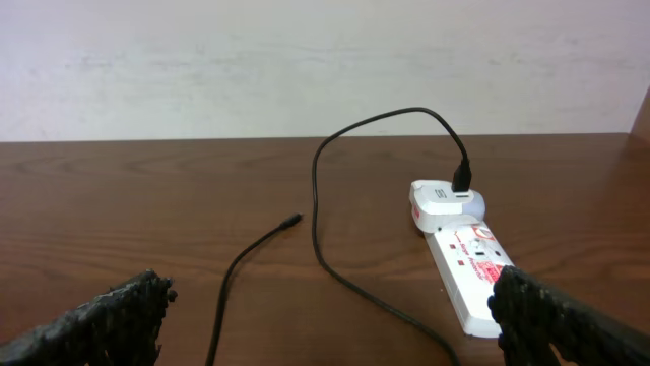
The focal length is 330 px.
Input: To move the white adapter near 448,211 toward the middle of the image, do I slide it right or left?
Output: Left
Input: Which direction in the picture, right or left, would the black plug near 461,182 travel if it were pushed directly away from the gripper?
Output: Right
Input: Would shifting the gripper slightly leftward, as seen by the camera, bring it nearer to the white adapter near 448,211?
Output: No
